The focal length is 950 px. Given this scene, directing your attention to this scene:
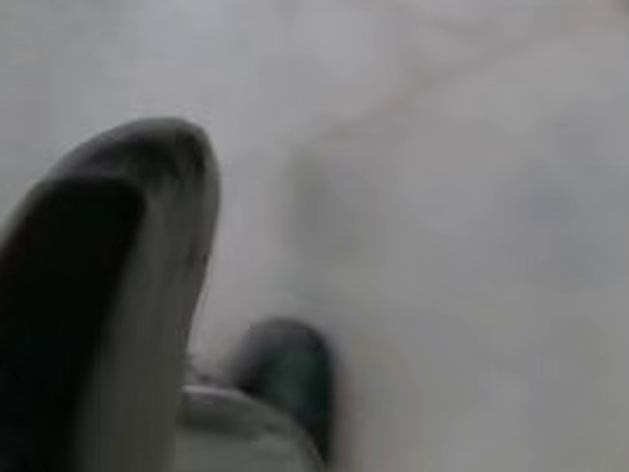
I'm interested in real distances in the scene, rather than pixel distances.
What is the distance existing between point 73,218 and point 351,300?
57.9cm

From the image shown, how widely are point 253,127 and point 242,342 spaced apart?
0.481 ft

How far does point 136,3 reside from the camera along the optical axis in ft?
2.084

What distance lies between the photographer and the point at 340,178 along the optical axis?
2.095 feet

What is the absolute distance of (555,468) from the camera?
0.654 metres

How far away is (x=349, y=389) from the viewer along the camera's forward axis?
0.653 meters

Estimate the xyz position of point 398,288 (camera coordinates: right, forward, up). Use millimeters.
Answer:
(56, 643, -34)

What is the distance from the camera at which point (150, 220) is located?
7.3 centimetres

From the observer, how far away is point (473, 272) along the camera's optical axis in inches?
25.16

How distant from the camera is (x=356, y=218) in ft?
2.100

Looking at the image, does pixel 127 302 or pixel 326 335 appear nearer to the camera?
pixel 127 302

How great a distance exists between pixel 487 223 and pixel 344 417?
16.3 cm

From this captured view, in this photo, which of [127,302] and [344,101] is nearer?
[127,302]

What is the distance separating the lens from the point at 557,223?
0.632 metres

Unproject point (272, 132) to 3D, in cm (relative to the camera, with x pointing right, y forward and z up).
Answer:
(-3.0, 63.9, 7.2)

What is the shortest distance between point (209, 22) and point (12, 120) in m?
0.153

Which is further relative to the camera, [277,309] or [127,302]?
[277,309]

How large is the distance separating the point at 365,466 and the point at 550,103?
27.5cm

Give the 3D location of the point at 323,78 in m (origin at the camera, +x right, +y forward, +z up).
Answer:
(0.005, 0.632, 0.108)

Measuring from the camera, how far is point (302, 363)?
2.055ft

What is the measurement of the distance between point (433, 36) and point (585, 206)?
15.3 centimetres
